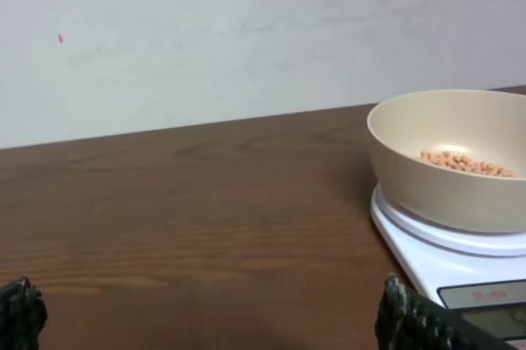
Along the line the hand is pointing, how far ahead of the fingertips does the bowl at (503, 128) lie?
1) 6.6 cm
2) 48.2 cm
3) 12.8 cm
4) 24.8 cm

4

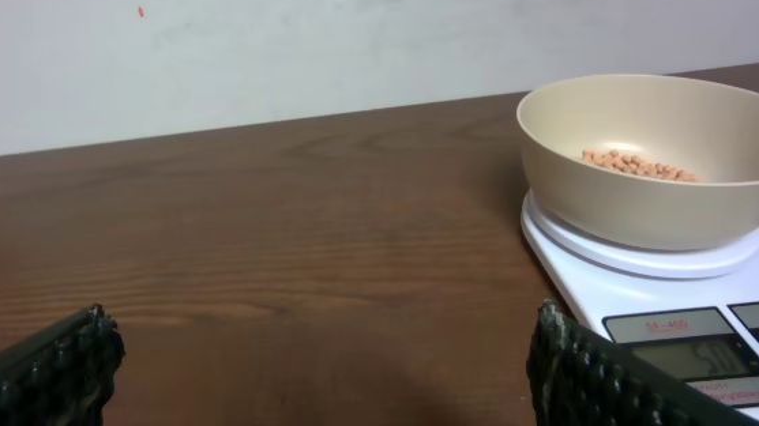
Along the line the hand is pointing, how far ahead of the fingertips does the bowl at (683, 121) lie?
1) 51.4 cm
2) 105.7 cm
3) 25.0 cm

3

